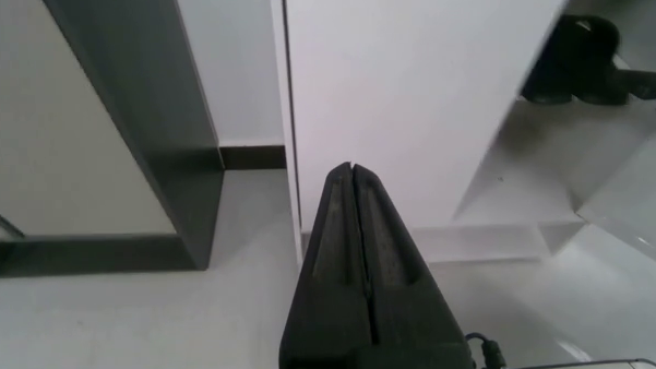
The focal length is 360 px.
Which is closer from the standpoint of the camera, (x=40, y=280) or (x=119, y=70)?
(x=119, y=70)

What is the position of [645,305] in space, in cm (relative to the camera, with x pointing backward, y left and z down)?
(-76.0, -68.3, 26.0)

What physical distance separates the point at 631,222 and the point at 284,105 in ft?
2.088

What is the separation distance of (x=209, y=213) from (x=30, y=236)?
12.28 inches

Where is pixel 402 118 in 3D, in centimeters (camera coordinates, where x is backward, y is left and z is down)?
(-46.6, -9.6, -8.6)

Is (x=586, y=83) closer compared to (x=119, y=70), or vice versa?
(x=119, y=70)

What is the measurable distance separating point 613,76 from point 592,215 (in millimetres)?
266

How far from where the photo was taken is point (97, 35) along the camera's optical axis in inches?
15.26

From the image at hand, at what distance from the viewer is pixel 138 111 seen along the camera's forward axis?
0.475m

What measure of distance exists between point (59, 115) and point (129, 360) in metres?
0.490

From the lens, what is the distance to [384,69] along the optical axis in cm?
40.6

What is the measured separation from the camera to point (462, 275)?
0.774 m

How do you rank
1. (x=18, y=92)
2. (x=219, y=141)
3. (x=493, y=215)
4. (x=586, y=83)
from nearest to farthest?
(x=18, y=92)
(x=586, y=83)
(x=493, y=215)
(x=219, y=141)

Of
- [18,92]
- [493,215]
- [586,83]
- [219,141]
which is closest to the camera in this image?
[18,92]

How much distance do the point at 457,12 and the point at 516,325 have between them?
645mm

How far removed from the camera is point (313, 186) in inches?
21.71

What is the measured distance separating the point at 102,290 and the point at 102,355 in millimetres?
129

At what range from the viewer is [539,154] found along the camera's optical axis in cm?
75.6

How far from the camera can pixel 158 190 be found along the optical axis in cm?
53.9

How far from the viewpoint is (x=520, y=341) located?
2.334 ft

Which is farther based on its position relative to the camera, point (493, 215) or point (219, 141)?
point (219, 141)

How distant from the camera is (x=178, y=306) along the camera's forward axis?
0.718 metres

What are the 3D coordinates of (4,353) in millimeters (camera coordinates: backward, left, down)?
(-662, 620, 324)
